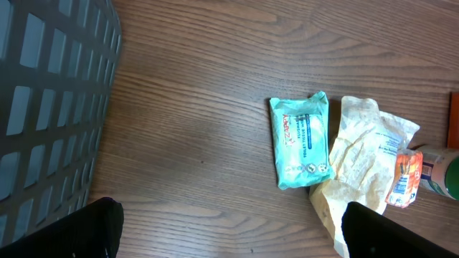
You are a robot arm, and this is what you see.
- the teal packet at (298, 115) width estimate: 0.07 metres
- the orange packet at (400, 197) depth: 0.31 metres
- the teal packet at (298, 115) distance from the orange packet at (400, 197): 0.18 metres
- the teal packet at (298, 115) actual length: 0.12 metres
